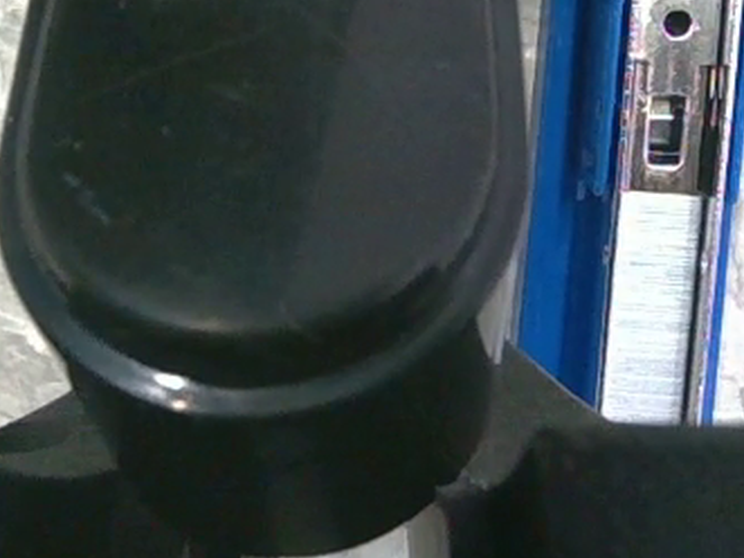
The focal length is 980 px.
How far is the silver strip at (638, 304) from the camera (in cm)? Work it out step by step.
Actual size ≈ 1.3 cm
Edges: (609, 302), (692, 310)
Size in the image = √((692 − 609)² + (310 − 302)²) = 83 px
Depth = focal length × actual size / size in the image = 980 × 1.3 / 83 = 15.3 cm
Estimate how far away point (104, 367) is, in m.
0.045
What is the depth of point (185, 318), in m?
0.043
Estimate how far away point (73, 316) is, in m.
0.045
